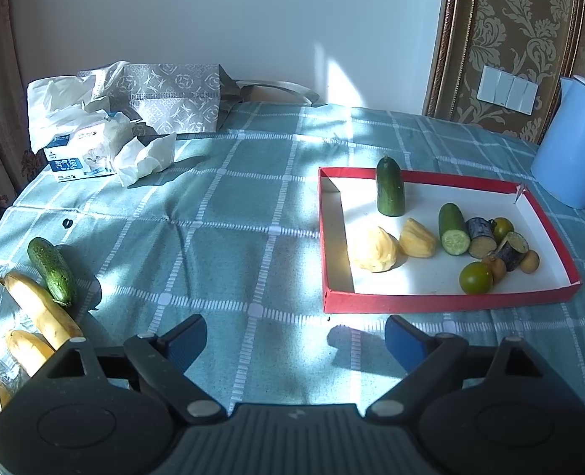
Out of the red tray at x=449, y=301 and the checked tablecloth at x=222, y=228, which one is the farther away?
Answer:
checked tablecloth
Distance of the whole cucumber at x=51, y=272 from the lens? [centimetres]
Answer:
25
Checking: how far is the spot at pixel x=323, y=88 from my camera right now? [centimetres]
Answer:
73
